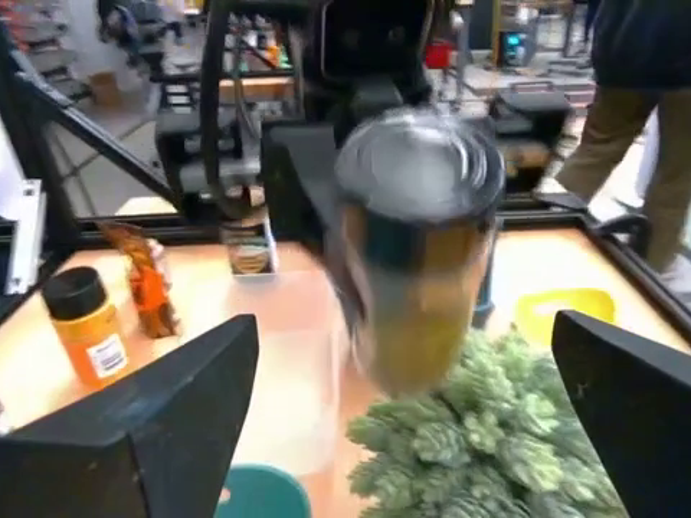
From point x=147, y=259 to the green spiky plant @ x=472, y=410 it is 0.344 m.
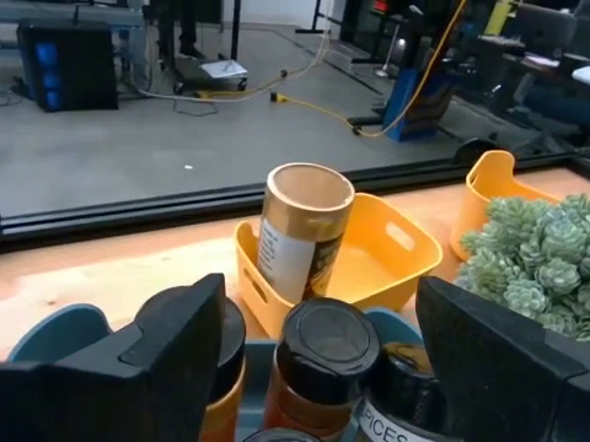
From the dark-capped jar @ x=327, y=338 to the tan jar @ x=301, y=233 it is 0.091 m.
